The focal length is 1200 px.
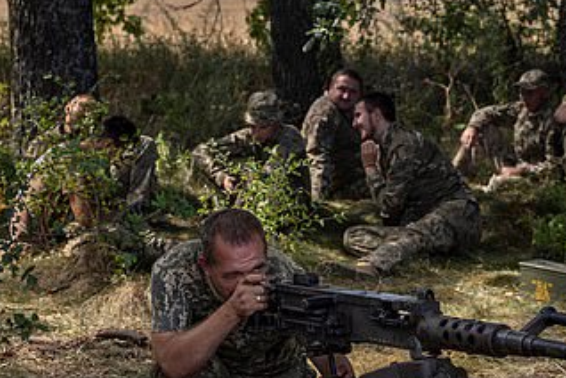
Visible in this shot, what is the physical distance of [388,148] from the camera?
951 cm

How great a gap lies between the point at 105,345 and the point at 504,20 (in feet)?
28.2

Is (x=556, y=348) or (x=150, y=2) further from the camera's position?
(x=150, y=2)

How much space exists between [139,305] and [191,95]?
671cm

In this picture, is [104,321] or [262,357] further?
[104,321]

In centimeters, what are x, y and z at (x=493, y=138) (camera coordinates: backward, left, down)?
(-1159, -205, -49)

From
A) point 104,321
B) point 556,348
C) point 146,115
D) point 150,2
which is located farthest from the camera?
point 150,2

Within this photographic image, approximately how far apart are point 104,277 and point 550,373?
3.33 metres

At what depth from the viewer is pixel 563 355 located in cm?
351

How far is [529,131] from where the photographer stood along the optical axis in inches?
440

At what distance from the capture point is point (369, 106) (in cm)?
960

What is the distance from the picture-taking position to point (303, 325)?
4.31 meters

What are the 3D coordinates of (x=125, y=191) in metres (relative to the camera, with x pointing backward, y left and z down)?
(-9.83, 1.28, 0.02)

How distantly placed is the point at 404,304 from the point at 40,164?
9.95 feet

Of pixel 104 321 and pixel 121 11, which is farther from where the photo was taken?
pixel 121 11

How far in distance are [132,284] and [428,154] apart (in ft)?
9.07

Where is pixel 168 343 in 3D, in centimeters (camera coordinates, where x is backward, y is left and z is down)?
(-466, 45, 60)

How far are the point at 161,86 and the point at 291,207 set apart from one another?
22.7 ft

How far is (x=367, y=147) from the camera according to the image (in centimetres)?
956

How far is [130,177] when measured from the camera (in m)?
9.80

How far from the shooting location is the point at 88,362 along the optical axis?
690 centimetres

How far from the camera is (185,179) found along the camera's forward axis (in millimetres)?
10941

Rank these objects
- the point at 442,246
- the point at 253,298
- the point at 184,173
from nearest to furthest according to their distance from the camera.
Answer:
the point at 253,298 < the point at 442,246 < the point at 184,173
